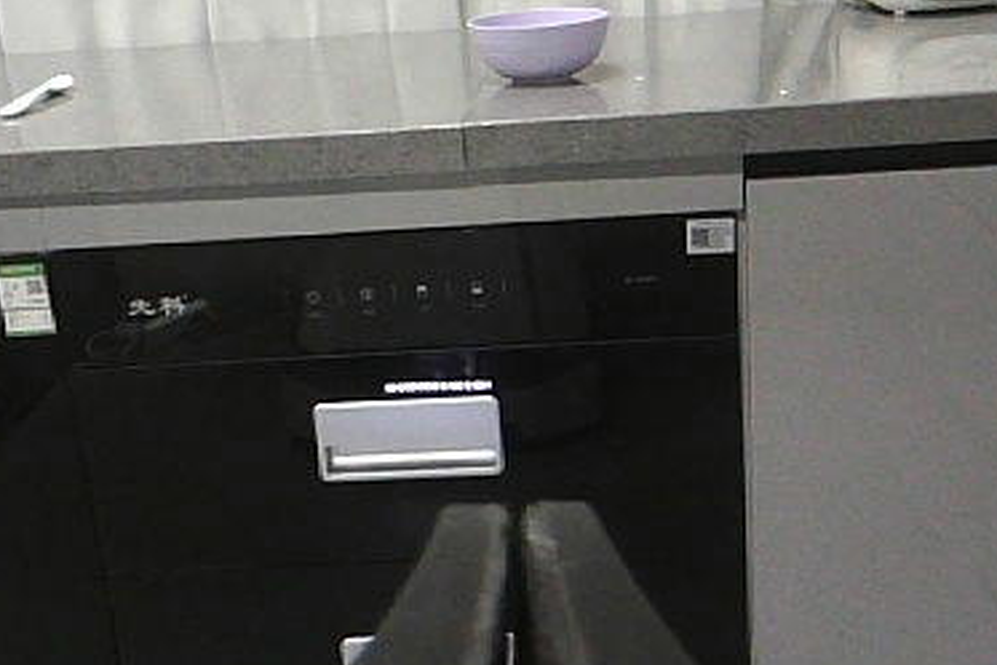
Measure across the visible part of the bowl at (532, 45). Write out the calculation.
Real span ≈ 11.1 cm
Edge pixels: (477, 45), (600, 45)
Span in pixels = 600 − 477 = 123 px
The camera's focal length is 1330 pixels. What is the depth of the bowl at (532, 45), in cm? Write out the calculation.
Distance = focal length × real span ÷ span in pixels = 1330 × 11.1 ÷ 123 = 120.0 cm
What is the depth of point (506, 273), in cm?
112.6
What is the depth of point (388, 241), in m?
1.121
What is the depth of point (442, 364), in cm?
115.5
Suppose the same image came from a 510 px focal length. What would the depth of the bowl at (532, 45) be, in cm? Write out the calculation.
Distance = focal length × real span ÷ span in pixels = 510 × 11.1 ÷ 123 = 46.0 cm
